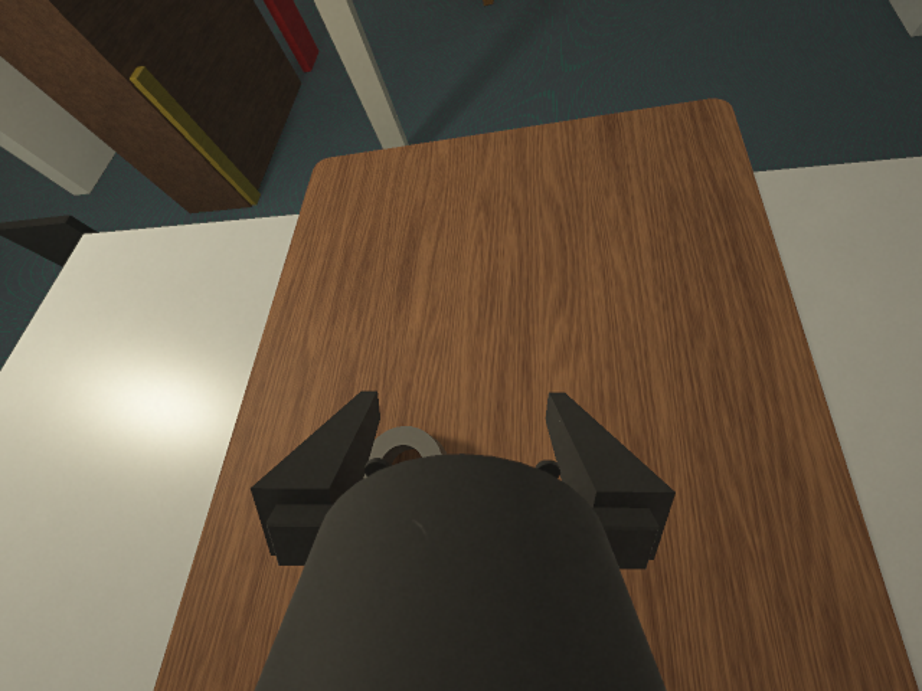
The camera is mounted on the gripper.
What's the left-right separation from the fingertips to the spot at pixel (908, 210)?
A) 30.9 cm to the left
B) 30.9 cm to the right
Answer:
B)
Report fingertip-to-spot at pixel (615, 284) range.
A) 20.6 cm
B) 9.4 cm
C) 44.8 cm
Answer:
A)
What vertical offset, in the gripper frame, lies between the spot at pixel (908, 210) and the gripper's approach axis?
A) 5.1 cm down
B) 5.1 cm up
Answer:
B)
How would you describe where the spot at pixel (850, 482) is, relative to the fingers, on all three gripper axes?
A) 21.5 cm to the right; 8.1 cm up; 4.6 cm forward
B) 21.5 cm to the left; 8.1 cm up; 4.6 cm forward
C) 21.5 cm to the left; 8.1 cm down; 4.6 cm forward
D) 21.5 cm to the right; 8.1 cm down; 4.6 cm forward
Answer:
D)
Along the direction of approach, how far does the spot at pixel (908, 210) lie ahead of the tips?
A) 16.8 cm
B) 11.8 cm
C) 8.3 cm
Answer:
A)
